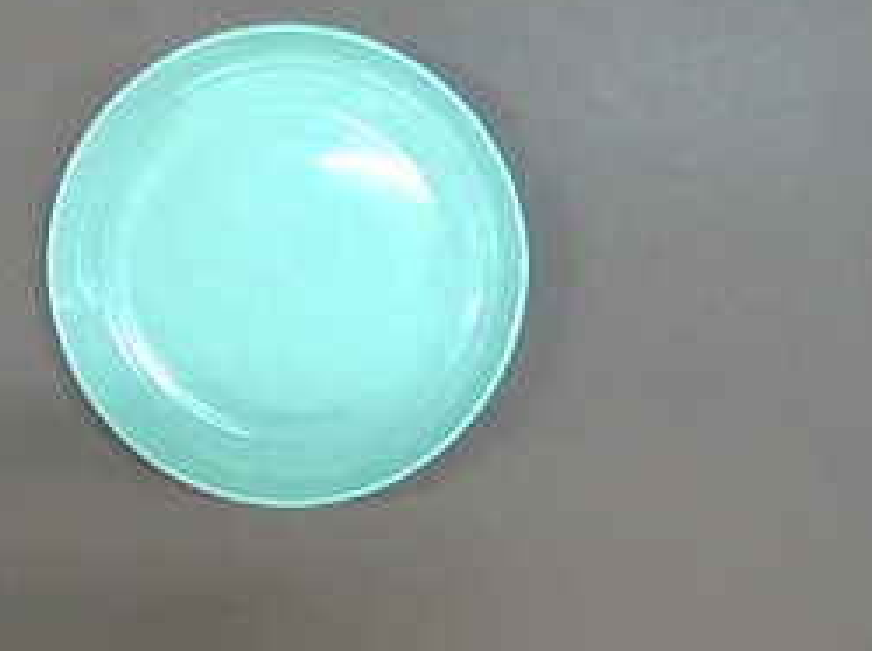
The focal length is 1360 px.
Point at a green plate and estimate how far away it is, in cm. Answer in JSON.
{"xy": [285, 225], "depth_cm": 57.8}
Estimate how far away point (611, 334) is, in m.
0.583
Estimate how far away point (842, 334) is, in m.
0.579
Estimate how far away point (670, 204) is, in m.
0.575
